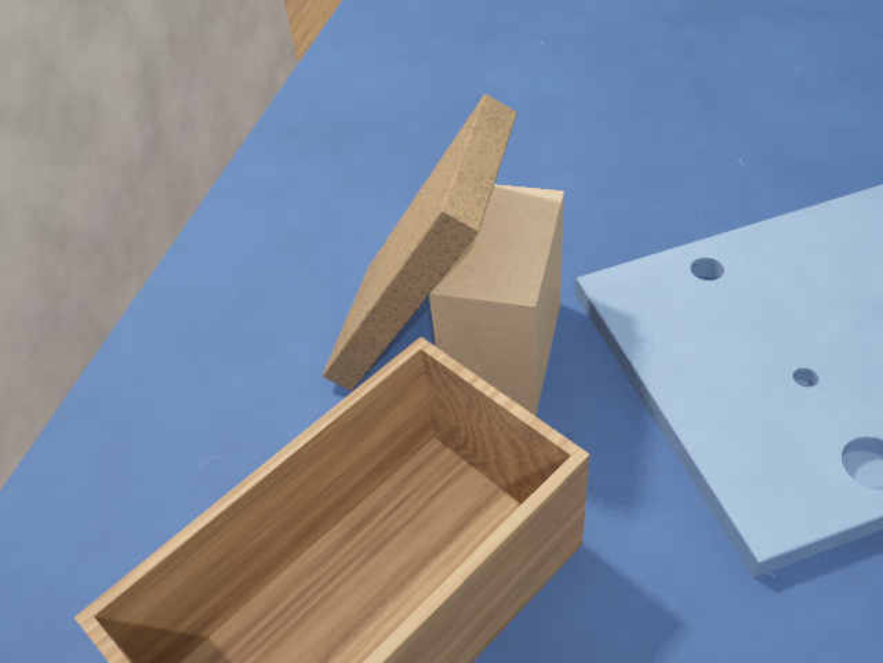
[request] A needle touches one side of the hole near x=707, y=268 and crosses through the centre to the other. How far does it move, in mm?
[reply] 13
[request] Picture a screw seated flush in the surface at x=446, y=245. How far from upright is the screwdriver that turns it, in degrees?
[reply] 90
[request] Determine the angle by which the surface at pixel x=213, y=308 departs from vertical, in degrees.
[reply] 90
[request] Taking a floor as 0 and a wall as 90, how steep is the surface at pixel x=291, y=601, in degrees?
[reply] 0
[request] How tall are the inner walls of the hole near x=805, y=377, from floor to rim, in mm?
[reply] 7
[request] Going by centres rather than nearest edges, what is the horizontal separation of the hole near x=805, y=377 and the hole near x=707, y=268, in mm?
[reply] 59
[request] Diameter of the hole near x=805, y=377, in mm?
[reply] 8
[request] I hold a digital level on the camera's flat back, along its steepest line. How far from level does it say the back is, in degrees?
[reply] 42
